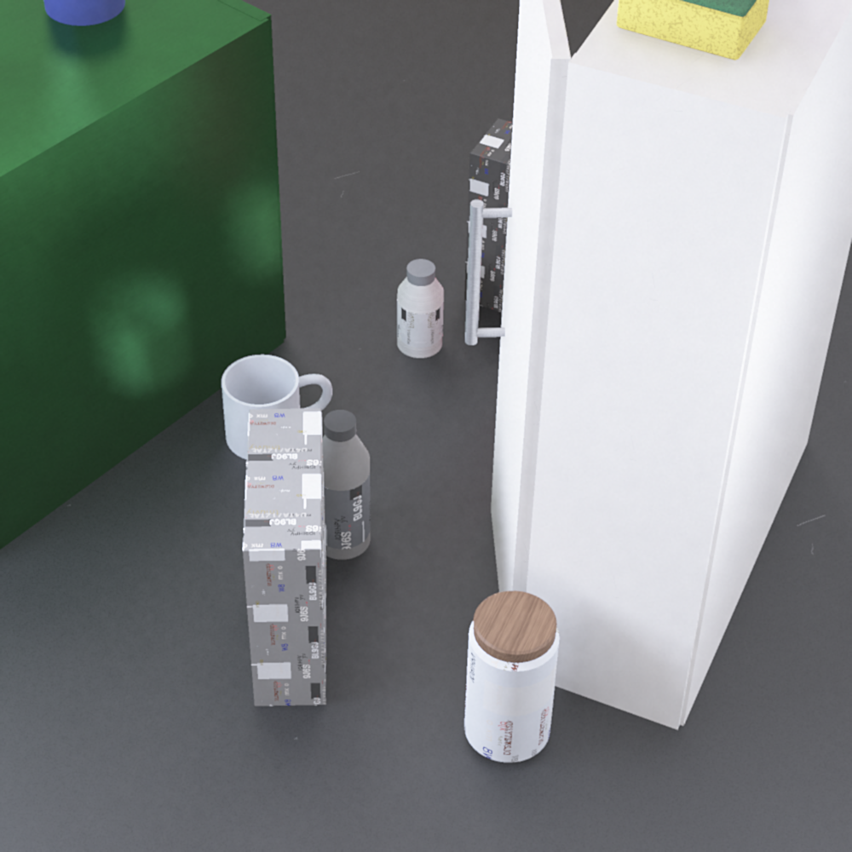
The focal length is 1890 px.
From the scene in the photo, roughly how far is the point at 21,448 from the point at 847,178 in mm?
802

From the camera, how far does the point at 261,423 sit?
65.98 inches

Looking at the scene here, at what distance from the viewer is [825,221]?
5.128 ft

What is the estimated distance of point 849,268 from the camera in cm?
218.1

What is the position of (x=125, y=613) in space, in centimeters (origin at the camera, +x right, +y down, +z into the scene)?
(-28.5, 17.7, 178.9)

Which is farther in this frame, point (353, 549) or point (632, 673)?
point (353, 549)

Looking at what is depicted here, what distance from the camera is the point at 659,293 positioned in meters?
1.384

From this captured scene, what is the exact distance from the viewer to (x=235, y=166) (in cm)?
185.6

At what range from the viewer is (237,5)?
180.7 centimetres

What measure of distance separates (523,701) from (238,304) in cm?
58.4

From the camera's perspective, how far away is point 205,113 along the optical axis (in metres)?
1.782

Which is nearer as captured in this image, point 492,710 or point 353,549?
point 492,710

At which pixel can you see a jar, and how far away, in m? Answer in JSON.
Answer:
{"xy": [511, 676], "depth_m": 1.581}

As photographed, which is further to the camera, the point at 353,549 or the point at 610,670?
the point at 353,549

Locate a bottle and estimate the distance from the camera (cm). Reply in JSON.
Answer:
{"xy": [345, 487], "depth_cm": 177.4}

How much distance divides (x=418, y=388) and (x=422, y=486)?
5.78 inches

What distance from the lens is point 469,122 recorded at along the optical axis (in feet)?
7.812

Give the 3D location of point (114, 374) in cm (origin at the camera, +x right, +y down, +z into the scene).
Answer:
(-30.7, -5.1, 185.8)

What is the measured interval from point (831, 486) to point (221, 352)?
647 millimetres
